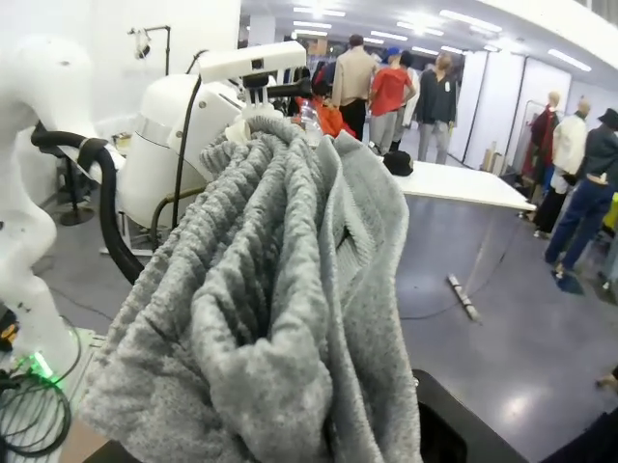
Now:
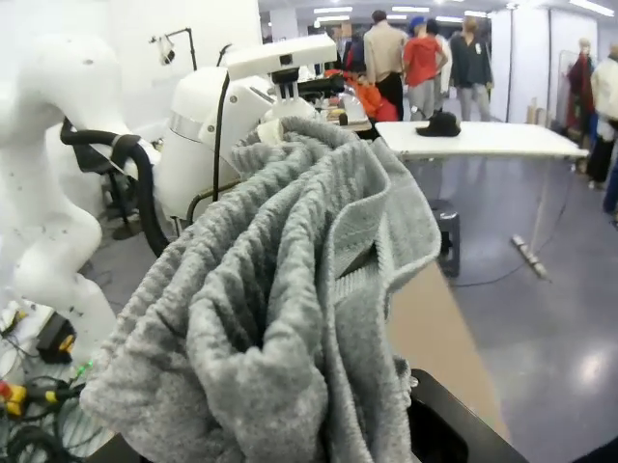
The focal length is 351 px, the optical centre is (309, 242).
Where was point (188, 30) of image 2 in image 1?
[168, 28]
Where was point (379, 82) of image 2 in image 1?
[344, 106]
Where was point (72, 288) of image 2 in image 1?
[23, 285]
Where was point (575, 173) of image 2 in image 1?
[522, 220]
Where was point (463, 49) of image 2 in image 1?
[432, 85]
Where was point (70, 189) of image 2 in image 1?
[26, 167]
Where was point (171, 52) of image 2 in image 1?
[147, 47]
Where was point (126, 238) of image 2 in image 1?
[73, 225]
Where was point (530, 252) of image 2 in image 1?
[464, 293]
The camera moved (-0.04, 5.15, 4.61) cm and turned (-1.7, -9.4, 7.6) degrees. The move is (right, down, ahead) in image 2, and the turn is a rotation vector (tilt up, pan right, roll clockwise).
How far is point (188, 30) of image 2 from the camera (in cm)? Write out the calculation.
In image 1: (168, 28)
Lens distortion: too large to triangulate
Estimated depth ≈ 198.1 cm
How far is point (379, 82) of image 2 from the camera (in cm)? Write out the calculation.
In image 1: (344, 106)
Lens distortion: too large to triangulate
Estimated depth ≈ 363.0 cm
